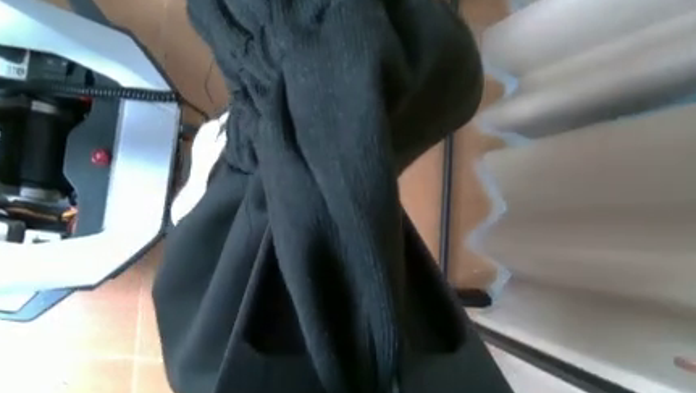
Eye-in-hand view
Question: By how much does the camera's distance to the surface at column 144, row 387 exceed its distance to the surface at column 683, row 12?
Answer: around 315 millimetres

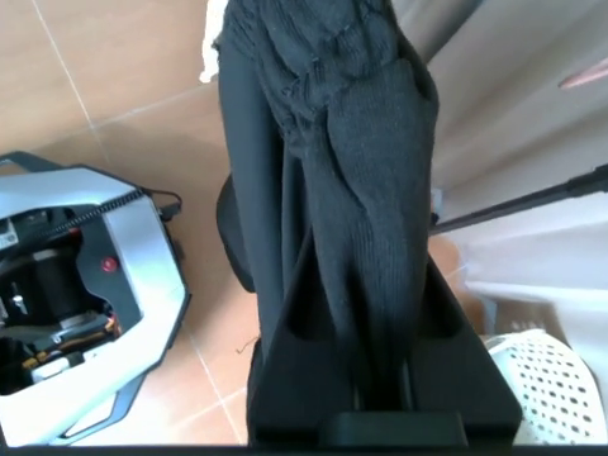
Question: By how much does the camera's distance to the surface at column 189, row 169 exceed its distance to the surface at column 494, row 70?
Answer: around 373 millimetres

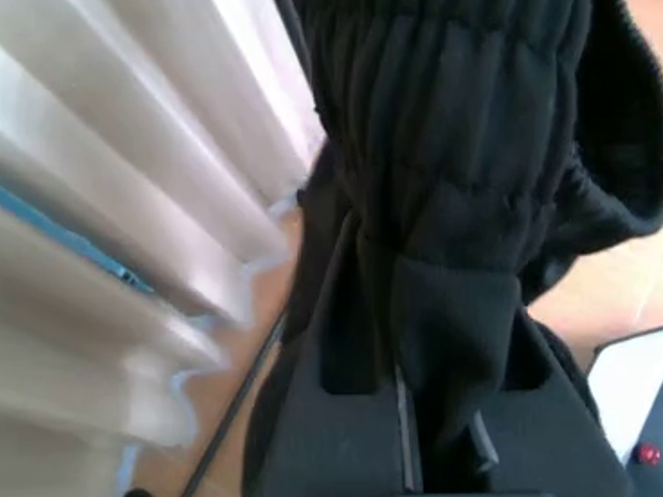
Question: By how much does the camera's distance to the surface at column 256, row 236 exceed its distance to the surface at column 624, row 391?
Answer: around 406 millimetres

